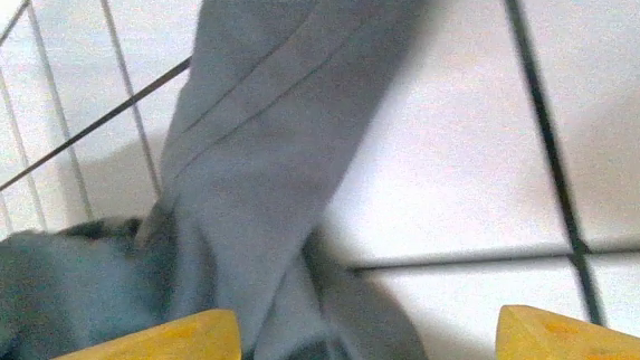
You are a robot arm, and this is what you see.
What's the distance between the gripper's fingertips and the fabric seen at (308, 17)? Report lengths in centimeters.
roughly 9.5 centimetres

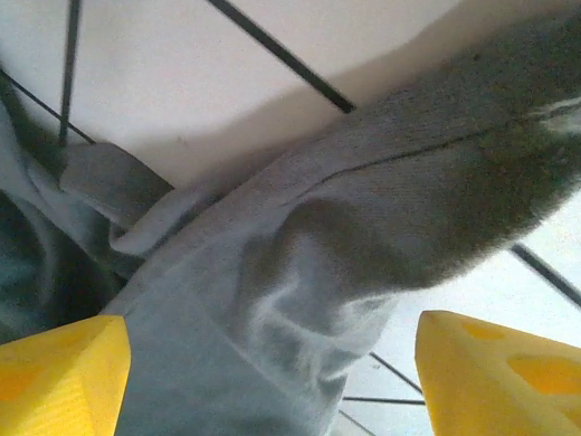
What's the distance between the gripper's fingertips and the fabric seen at (263, 273)? Report lengths in centimeters.
roughly 3.8 centimetres

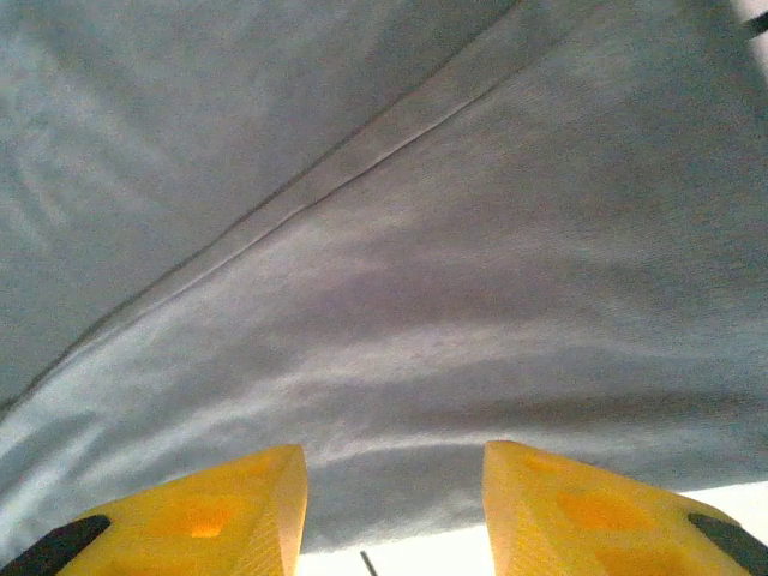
What's the distance between the gripper's fingertips and the fabric seen at (519, 251)? Report lengths in centimeters.
roughly 7.3 centimetres

